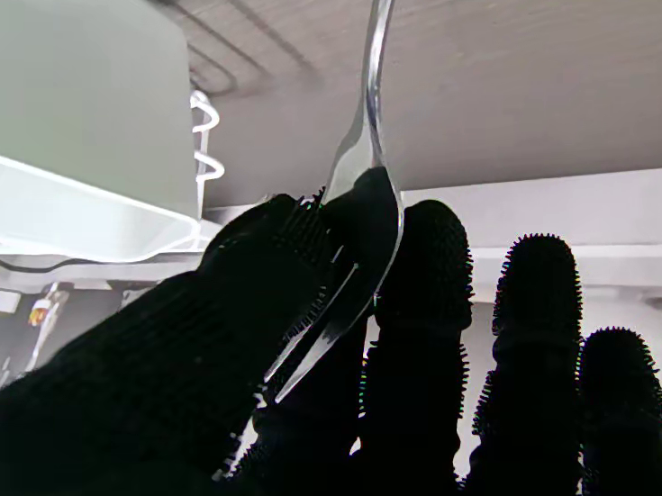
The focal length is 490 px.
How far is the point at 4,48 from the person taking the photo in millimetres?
151

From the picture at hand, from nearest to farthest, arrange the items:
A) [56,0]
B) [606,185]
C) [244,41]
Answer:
[56,0]
[244,41]
[606,185]

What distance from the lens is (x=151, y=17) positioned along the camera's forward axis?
0.204 meters

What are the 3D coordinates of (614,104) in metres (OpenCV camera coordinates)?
(0.156, -0.079, 0.256)

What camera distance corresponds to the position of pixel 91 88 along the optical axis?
170 millimetres

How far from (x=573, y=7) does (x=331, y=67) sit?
12.4cm

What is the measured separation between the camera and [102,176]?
162 millimetres

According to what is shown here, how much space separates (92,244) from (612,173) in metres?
0.333

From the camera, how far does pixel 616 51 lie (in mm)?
214

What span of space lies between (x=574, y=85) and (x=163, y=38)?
197 mm

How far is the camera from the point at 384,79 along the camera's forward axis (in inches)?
10.72

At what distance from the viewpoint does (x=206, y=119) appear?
12.92 inches

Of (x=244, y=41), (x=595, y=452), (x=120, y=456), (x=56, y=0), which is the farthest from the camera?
(x=244, y=41)

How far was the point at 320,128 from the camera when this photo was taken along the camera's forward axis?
1.144 feet

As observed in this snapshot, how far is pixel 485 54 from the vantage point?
0.234 m

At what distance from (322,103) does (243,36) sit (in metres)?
0.072

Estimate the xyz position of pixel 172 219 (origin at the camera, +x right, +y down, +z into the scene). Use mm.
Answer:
(-62, -11, 204)

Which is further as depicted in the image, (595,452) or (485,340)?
(485,340)

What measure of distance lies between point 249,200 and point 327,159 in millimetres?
191

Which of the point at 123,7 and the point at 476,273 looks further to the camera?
the point at 476,273

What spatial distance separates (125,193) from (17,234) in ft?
0.169

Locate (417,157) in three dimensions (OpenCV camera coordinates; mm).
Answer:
(68, -69, 377)

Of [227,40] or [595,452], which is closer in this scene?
[595,452]
